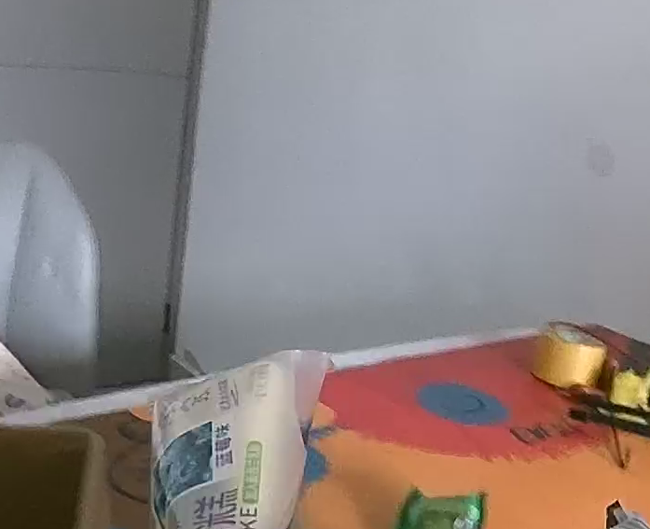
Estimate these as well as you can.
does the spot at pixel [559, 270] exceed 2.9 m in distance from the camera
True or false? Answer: false
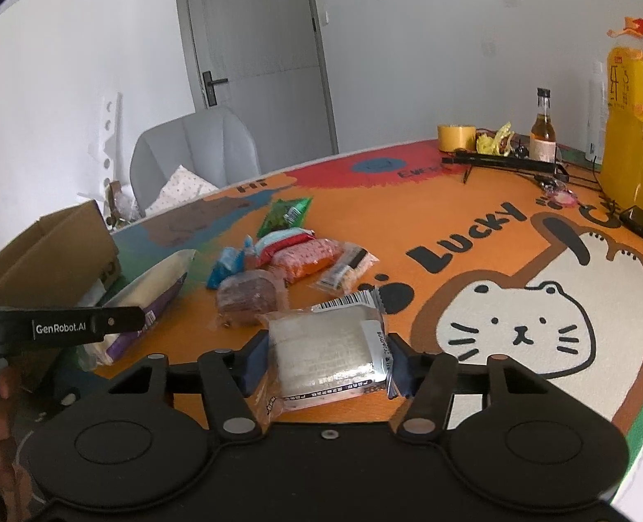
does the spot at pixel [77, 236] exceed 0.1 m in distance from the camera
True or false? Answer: true
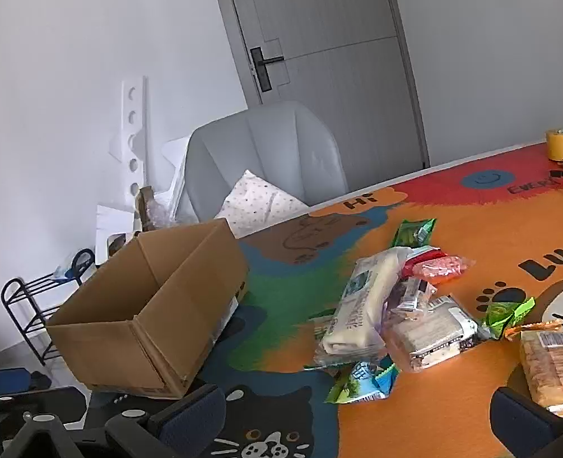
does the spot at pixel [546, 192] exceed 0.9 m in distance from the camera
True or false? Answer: false
